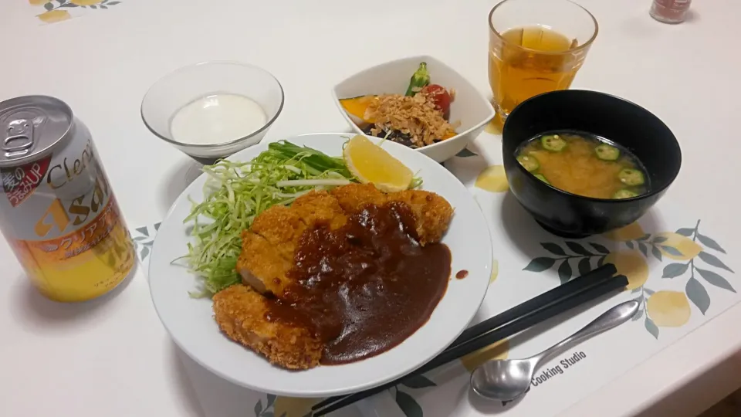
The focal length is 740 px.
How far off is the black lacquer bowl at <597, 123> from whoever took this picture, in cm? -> 54.8cm
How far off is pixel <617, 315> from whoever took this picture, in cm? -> 46.8cm
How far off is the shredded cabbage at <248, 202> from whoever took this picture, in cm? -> 51.0cm
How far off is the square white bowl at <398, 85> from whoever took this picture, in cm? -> 62.0cm
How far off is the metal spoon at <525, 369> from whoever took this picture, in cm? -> 44.3cm
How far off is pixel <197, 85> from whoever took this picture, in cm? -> 60.7cm
